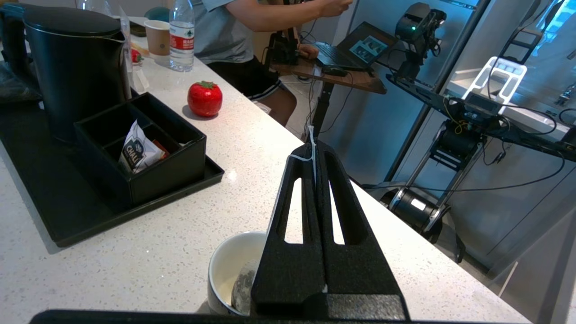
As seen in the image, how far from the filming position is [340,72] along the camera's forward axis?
49.31 inches

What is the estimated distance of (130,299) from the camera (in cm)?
31.5

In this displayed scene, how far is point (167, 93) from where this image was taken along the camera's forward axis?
0.698m

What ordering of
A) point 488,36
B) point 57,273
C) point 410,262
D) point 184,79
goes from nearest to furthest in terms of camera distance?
1. point 57,273
2. point 410,262
3. point 184,79
4. point 488,36

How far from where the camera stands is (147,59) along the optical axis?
83.2 centimetres

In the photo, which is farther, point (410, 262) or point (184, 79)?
point (184, 79)

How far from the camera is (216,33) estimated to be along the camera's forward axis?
3.823 feet

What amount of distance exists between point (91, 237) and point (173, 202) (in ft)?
0.363

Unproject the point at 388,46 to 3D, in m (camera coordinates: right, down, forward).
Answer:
(0.441, -0.530, 1.315)

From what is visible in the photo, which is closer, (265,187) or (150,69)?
(265,187)

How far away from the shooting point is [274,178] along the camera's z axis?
532 mm

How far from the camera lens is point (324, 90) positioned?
4.780ft

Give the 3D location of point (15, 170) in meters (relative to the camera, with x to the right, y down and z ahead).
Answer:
(-0.398, 0.011, 0.415)

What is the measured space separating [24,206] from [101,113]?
0.157 metres

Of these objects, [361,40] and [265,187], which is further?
[361,40]

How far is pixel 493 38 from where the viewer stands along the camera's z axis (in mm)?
1154

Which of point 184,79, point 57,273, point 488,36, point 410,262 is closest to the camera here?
point 57,273

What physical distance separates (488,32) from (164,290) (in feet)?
4.565

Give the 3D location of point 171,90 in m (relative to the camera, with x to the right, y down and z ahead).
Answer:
(-0.295, -0.179, 0.715)

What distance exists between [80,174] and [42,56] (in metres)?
0.171

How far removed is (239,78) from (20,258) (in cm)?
116.0

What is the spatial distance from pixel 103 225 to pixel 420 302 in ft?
1.393

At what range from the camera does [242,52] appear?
1.300 meters
